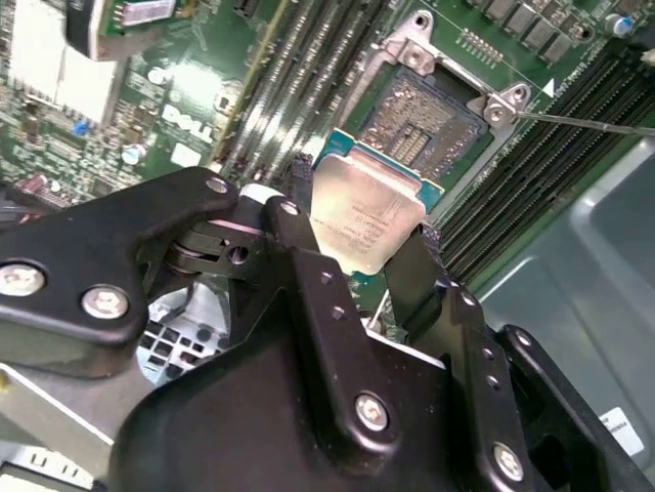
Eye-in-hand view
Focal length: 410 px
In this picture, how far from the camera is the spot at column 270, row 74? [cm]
18.7 cm
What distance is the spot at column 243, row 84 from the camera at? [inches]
7.6 in
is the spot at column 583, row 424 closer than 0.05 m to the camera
no
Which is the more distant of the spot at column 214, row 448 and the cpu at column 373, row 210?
the cpu at column 373, row 210
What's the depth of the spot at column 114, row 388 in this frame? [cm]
6.1 cm
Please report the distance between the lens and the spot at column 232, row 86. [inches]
7.6 in
